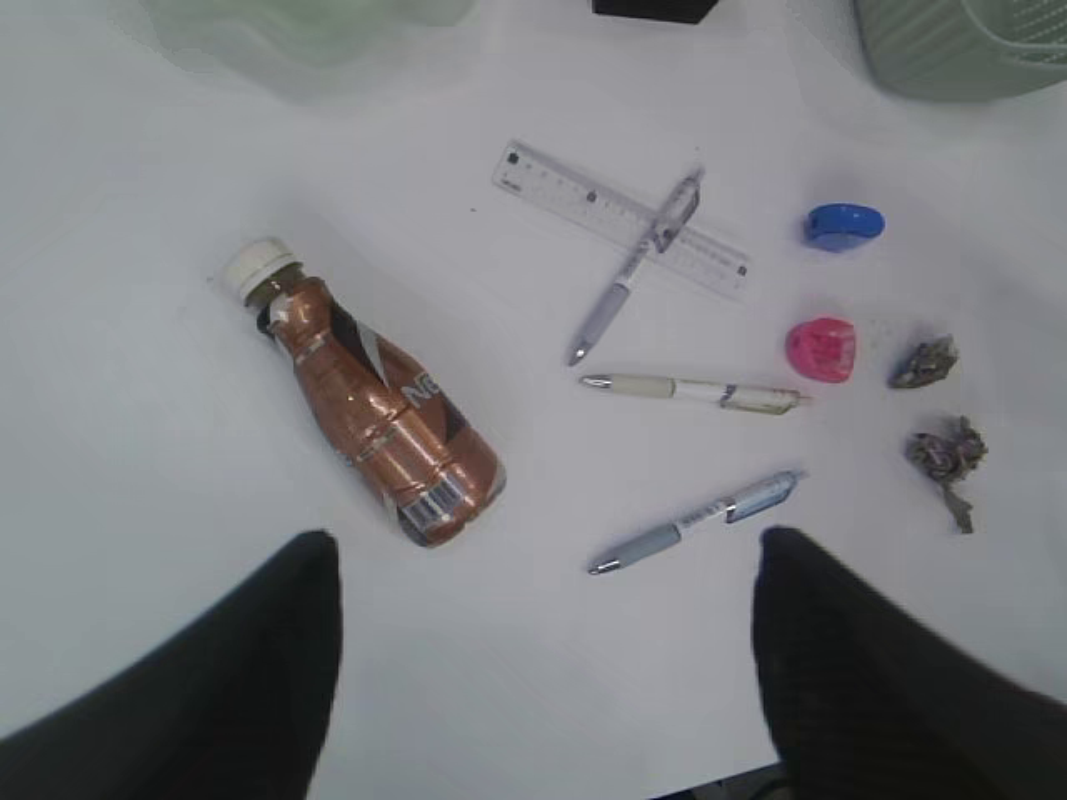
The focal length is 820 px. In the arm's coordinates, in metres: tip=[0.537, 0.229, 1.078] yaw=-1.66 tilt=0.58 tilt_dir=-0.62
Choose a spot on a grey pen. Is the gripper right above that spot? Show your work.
Grey pen: pixel (684, 200)
Going straight down, the gripper lands at: (344, 508)
Error right in the image: about 0.190 m
Error up in the image: about 0.180 m
Image right, in the arm's axes = (cos(yaw), sin(yaw)) = (cos(-1.66), sin(-1.66)) = (-0.089, -0.996)
Image up, in the arm's axes = (-sin(yaw), cos(yaw)) = (0.996, -0.089)
Move = error right * image right + error up * image up = 0.190 * (-0.089, -0.996) + 0.180 * (0.996, -0.089) = (0.162, -0.205) m
Goal = tip + move = (0.537, 0.229) + (0.162, -0.205) = (0.699, 0.024) m
Distance to move = sqrt(0.162^2 + (-0.205)^2) = 0.261 m
Lined up (within 0.02 m)? 0.261 >= 0.02, so no
